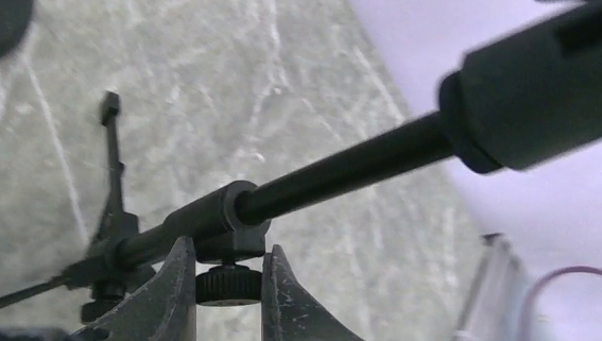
The distance between the camera and the small knob at (229, 285) comes out to 10 centimeters.
The distance between the camera and the point at (510, 206) comes out to 62 centimeters.
The distance between the camera and the point at (330, 253) comes out to 39 centimeters.
The distance between the camera and the point at (56, 317) comes out to 23 centimeters.
The distance between the camera and the point at (445, 121) comes out to 8 centimeters.
The distance between the camera and the point at (469, 208) comes out to 65 centimeters.
The point at (255, 15) appears at a camera distance of 42 centimeters.
